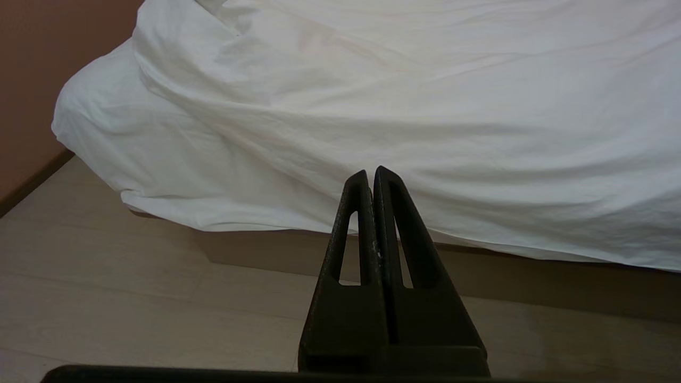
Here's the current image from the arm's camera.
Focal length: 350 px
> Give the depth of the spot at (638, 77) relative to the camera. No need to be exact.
45 cm
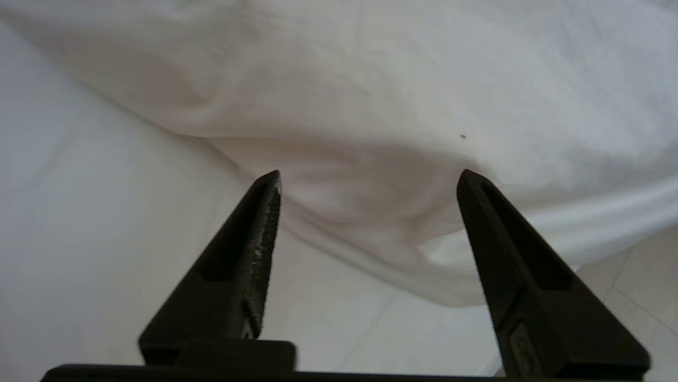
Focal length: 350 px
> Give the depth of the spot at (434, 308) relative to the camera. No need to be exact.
22 cm
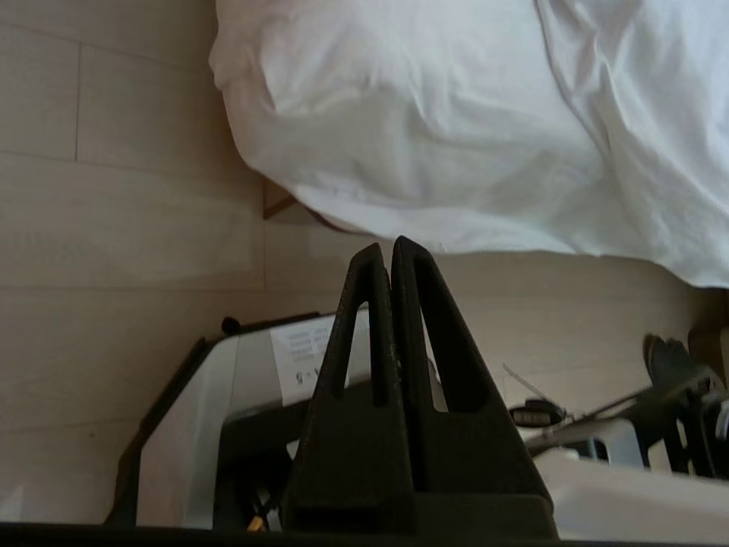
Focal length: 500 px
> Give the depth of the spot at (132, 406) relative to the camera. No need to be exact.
75 cm
